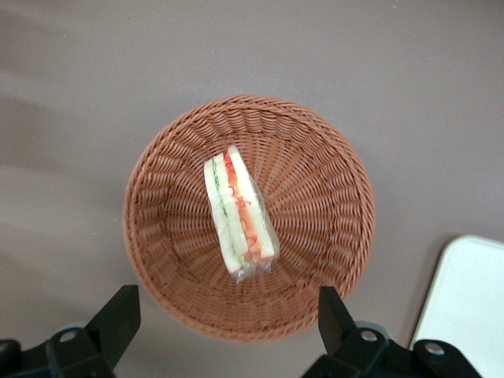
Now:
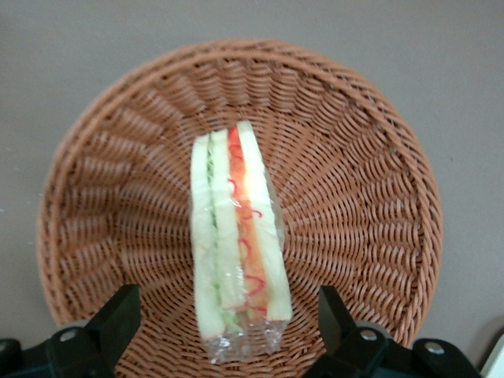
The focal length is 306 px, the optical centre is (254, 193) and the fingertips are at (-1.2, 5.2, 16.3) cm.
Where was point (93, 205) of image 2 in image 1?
[151, 218]
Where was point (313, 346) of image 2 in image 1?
[310, 281]
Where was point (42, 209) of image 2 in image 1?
[124, 227]
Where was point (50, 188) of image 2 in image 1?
[126, 213]
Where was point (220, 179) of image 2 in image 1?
[223, 187]
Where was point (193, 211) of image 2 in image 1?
[212, 209]
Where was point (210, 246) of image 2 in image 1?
[225, 226]
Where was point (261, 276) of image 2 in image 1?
[254, 236]
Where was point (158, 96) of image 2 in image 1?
[176, 143]
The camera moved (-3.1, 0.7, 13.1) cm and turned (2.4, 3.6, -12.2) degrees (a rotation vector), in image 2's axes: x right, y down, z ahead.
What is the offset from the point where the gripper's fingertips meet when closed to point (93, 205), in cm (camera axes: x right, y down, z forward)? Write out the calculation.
Same point in image 1: (151, 218)
Lens distortion: small
Corrected for the turn = (151, 218) rotated by (-2.4, -3.6, 12.2) degrees = (124, 207)
Shift in x = 124 - 93 = 31 px
Pixels from centre = 124 - 254 = -130 px
Depth = (focal length * move right - pixels from centre * move ahead) / shift = (306 * (-3.1) - (-130) * 13.1) / 31 = (-948.6 - (-1703)) / 31 = 754.4 / 31 = 24.3 cm
Right of the camera = (x - centre x) * depth / focal length = (93 - 254) * 24.3 / 306 = -12.8 cm
Down from the camera = (y - centre y) * depth / focal length = (205 - 193) * 24.3 / 306 = 1.0 cm
From the fingertips = (right, down, depth) - fingertips = (-12.8, 1.0, 24.3) - (-1.2, 5.2, 16.3) = (-11.6, -4.2, 8.0) cm
Would the fingertips close on that exact spot? no
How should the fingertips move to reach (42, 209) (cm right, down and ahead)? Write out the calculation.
Same point in image 1: (124, 227)
Lens distortion: small
Corrected for the turn = (124, 227) rotated by (-2.4, -3.6, 12.2) degrees = (94, 210)
Shift in x = 94 - 42 = 52 px
Pixels from centre = 94 - 254 = -160 px
Depth = (focal length * move right - pixels from centre * move ahead) / shift = (306 * (-3.1) - (-160) * 13.1) / 52 = (-948.6 - (-2096)) / 52 = 1147.4 / 52 = 22.1 cm
Right of the camera = (x - centre x) * depth / focal length = (42 - 254) * 22.1 / 306 = -15.3 cm
Down from the camera = (y - centre y) * depth / focal length = (209 - 193) * 22.1 / 306 = 1.2 cm
From the fingertips = (right, down, depth) - fingertips = (-15.3, 1.2, 22.1) - (-1.2, 5.2, 16.3) = (-14.1, -4.0, 5.8) cm
Would the fingertips close on that exact spot? no
